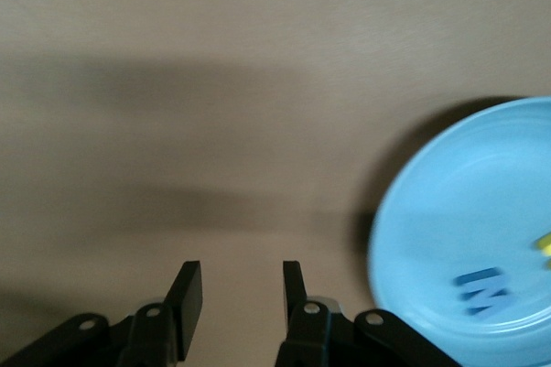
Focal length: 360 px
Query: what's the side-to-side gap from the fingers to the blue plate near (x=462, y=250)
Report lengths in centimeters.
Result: Laterally, the blue plate near (x=462, y=250) lies away from the gripper tips by 15.3 cm to the right.
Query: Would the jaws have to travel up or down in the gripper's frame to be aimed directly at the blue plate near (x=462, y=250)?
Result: In the tool frame, pointing straight at the blue plate near (x=462, y=250) requires the gripper to move down.
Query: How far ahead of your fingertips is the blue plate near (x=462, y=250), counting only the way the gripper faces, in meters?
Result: The approach depth from the fingertips to the blue plate near (x=462, y=250) is about 0.083 m.
